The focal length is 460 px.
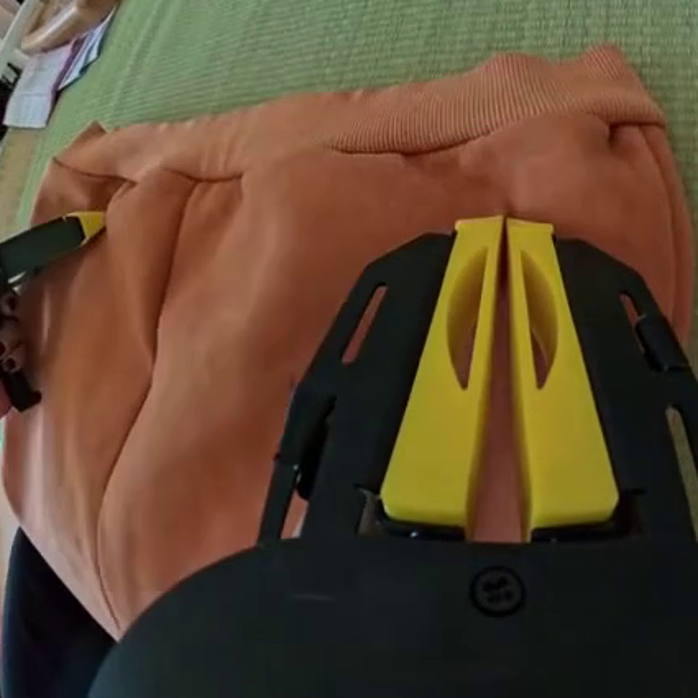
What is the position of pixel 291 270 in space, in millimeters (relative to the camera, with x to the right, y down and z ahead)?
(-27, -34, 209)

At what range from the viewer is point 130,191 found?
1.045 ft

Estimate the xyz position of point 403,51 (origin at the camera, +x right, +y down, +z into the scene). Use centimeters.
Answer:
(2.4, -18.3, 24.7)

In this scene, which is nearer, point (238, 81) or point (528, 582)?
point (528, 582)

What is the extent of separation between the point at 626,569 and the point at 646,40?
0.242 meters

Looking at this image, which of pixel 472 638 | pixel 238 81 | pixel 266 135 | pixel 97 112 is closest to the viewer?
pixel 472 638

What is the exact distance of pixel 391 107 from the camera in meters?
0.200

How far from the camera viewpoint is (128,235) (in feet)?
1.008

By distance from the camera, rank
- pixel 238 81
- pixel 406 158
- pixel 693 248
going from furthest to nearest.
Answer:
pixel 238 81
pixel 406 158
pixel 693 248

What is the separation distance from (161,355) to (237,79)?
22.6 cm

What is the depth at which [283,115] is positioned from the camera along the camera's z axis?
0.246 metres

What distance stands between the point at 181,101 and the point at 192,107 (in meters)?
0.027

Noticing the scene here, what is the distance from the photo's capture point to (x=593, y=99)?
14.8 cm

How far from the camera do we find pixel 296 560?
60 mm

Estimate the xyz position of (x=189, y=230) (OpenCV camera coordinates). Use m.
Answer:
(-0.103, -0.068, 0.284)

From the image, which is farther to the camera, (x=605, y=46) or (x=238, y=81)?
(x=238, y=81)

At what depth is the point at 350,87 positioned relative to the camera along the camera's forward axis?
0.268 meters

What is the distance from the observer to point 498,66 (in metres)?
0.172

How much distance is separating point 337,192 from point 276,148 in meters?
0.065

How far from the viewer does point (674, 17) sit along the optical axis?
149 mm

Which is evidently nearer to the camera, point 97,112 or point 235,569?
point 235,569

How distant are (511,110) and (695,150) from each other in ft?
0.293
